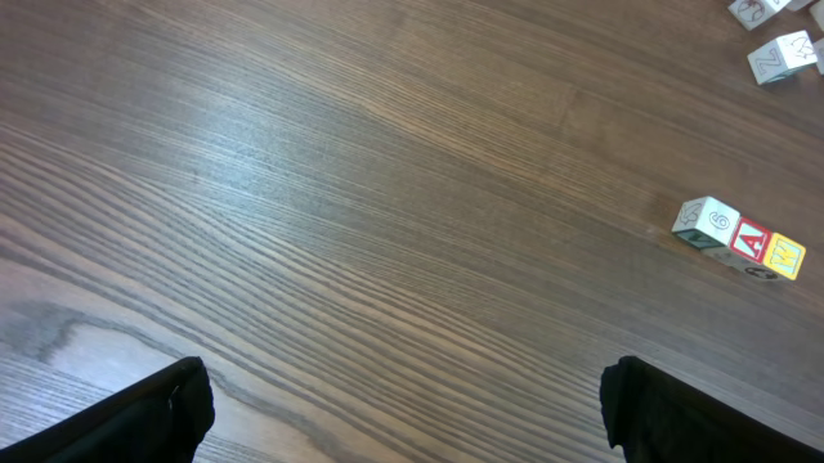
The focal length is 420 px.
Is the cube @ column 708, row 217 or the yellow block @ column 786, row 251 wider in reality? the cube
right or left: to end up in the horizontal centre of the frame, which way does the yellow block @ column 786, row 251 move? left
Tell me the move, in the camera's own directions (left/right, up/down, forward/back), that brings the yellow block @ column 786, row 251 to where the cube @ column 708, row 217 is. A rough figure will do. left 63mm; up 27mm; back 1mm
